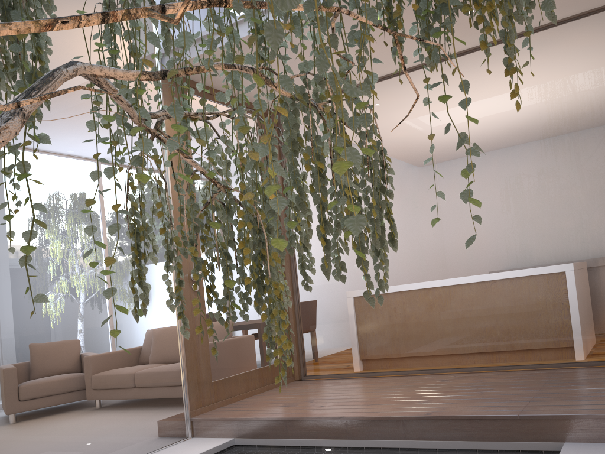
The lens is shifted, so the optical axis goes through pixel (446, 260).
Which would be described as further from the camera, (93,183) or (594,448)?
(93,183)

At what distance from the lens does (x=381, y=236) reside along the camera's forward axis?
1214 millimetres

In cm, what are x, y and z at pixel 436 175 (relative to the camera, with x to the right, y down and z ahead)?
(-6, -67, 392)

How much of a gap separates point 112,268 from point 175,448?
4.00ft

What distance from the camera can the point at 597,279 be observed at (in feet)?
11.3

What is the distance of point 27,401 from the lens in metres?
2.57

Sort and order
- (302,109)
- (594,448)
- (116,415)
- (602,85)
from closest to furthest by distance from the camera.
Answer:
(302,109) < (594,448) < (116,415) < (602,85)

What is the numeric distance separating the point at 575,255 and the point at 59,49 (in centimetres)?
348

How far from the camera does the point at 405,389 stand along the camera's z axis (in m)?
3.45

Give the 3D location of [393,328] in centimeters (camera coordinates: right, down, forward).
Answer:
(-39, 56, 408)

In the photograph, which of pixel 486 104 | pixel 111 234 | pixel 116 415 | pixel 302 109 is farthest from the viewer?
pixel 486 104

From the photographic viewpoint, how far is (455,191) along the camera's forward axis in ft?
12.7

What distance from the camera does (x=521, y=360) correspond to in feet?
12.0

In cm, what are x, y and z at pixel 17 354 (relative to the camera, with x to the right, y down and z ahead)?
(-218, 49, 256)

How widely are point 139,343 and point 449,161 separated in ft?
8.07

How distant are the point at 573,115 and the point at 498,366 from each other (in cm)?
190

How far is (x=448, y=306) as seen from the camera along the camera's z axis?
3891mm

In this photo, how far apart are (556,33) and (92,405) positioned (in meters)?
3.78

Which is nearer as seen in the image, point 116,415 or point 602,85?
point 116,415

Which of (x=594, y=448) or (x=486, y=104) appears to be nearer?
(x=594, y=448)

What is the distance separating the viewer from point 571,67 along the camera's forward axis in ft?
11.5

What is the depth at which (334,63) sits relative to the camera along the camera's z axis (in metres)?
3.77

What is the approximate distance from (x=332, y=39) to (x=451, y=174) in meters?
3.12
